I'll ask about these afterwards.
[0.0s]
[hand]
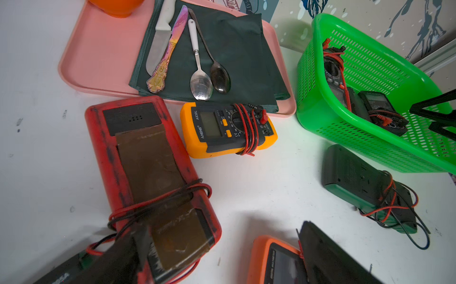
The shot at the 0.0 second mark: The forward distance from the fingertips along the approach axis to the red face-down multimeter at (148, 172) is 7.1 cm.
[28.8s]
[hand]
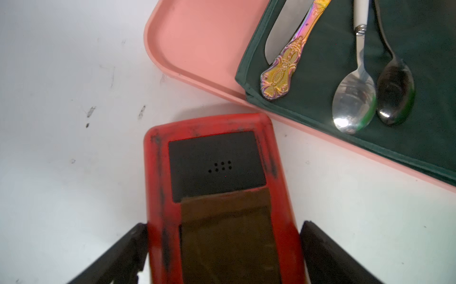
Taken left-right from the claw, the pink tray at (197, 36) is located 2.5 cm left.
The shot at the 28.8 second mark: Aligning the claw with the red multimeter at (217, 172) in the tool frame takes 0.5 cm left and 3.2 cm up.
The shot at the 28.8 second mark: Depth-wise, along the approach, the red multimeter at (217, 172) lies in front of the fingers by 1.0 cm.
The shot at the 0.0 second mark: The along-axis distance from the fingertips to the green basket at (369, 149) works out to 20.6 cm.
